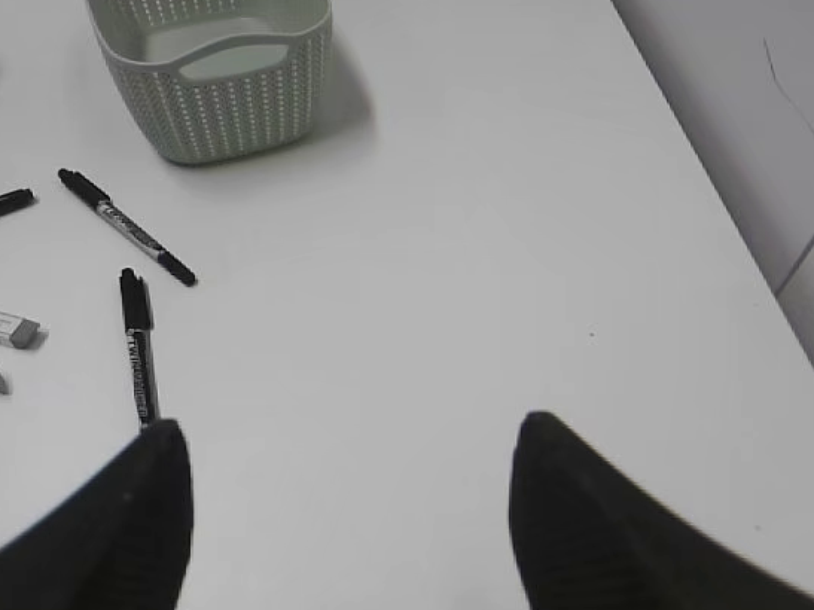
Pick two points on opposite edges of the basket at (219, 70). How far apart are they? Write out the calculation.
Real size ≈ 13.2 cm
Edges: (113, 76), (323, 76)
Size in pixels = 323 - 113 = 210 px
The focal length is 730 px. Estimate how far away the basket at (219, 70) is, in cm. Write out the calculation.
Depth = focal length · real size / size in pixels = 730 · 13.2 / 210 = 45.9 cm
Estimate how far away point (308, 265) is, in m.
0.46
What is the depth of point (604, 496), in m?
0.09
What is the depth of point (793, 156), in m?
0.45
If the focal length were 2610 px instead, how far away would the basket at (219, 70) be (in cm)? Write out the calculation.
Depth = focal length · real size / size in pixels = 2610 · 13.2 / 210 = 164.1 cm
